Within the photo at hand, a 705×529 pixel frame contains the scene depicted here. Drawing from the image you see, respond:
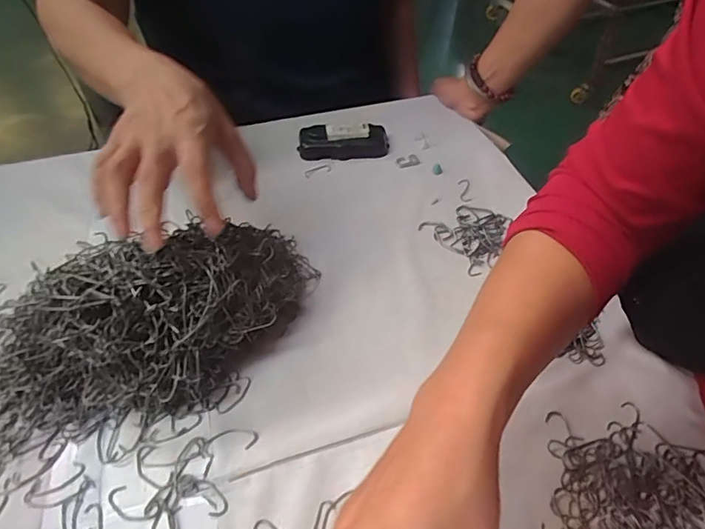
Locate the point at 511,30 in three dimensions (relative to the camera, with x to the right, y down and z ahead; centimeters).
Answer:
(19.9, -29.2, 60.0)

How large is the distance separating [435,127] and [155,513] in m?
0.53

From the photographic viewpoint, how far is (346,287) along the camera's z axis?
1.524ft

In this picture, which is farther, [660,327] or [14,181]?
[14,181]

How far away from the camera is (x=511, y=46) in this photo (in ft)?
1.99

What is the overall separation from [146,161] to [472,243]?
0.30 metres

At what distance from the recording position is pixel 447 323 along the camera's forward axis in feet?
1.39

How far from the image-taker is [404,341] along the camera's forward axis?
0.41 metres

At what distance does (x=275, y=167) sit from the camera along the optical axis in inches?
24.14

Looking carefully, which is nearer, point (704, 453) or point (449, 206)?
point (704, 453)

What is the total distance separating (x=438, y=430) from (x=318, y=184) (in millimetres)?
415

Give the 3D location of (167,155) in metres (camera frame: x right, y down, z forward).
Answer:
(-0.126, -0.074, 0.349)

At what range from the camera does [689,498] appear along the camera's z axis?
0.31 metres

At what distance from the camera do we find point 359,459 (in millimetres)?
348

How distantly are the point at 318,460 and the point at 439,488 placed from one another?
17.1 centimetres

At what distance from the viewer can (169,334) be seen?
0.36 m

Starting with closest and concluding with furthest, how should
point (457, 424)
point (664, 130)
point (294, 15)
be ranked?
point (457, 424), point (664, 130), point (294, 15)

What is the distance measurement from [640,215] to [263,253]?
265 millimetres

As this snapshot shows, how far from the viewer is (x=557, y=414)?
354mm

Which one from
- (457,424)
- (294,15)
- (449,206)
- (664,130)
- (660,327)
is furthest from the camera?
(294,15)

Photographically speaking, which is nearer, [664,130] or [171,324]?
[664,130]

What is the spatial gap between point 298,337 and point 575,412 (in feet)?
0.75

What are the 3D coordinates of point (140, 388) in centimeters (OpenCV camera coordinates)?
(-14.4, 8.5, 34.9)
